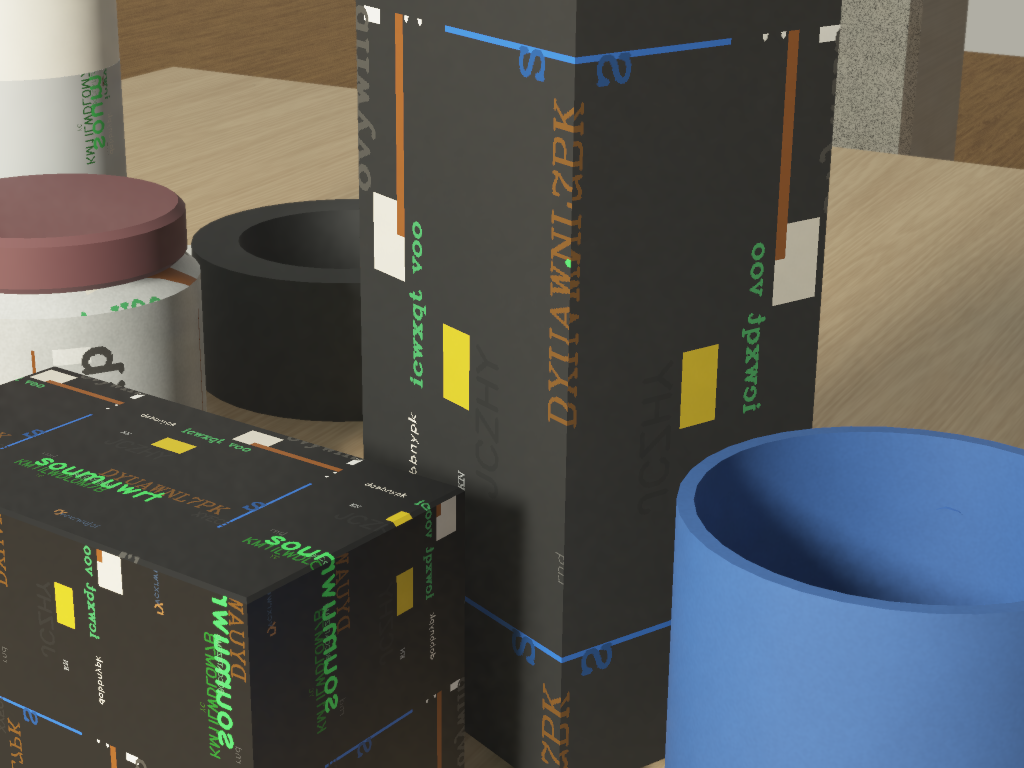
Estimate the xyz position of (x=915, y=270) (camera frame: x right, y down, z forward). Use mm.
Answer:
(171, -48, 804)

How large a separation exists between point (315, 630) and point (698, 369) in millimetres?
104

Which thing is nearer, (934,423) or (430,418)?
(430,418)

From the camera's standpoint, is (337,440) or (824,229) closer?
(824,229)

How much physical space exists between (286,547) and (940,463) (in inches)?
4.96

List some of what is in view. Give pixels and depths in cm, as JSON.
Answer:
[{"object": "mug", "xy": [837, 651], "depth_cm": 30.1}]

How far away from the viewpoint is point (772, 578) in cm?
30.6

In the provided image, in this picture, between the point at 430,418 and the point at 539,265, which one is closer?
the point at 539,265

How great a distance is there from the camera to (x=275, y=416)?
24.97 inches

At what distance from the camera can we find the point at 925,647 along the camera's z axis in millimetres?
297

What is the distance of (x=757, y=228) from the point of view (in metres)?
0.401

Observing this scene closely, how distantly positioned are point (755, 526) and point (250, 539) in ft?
0.316

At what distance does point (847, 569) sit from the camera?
1.237 ft

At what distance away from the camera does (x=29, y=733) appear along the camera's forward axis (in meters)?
0.384

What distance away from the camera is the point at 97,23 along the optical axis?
0.561 meters

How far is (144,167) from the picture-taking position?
0.961m

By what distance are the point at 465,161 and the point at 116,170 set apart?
0.712 ft

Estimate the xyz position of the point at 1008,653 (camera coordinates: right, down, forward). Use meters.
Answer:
(0.078, 0.042, 0.298)
